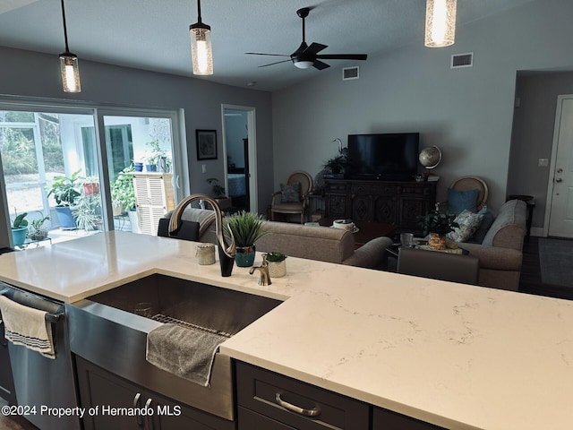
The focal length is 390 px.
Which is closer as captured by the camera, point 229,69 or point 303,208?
point 229,69

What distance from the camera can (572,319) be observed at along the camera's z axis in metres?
1.34

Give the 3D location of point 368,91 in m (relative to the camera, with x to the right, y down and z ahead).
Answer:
(1.38, -2.07, 6.60)

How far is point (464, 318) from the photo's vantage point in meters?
1.37

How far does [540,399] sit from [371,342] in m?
0.44

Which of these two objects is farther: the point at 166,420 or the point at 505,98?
the point at 505,98

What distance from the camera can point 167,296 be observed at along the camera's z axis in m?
2.04

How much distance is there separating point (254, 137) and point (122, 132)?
2.74 meters

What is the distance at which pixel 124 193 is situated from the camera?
499 cm

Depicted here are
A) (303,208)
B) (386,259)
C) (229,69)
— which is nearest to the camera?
(386,259)

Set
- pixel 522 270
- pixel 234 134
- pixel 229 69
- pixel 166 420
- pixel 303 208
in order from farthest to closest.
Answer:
pixel 234 134 → pixel 303 208 → pixel 229 69 → pixel 522 270 → pixel 166 420

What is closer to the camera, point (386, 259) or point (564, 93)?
point (386, 259)

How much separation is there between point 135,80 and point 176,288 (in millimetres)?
3750

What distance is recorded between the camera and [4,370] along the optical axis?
2.16 m

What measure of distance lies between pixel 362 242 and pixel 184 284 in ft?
8.22

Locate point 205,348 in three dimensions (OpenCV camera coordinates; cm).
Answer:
(-26, 43, 126)

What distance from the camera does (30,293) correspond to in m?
1.84

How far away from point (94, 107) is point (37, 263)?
2911mm

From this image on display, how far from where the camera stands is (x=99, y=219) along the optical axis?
470 cm

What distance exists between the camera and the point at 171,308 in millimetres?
2047

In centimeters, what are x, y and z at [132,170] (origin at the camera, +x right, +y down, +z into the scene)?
(-199, -57, 509)

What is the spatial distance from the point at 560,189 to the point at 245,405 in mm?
6562

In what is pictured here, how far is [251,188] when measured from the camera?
732 cm
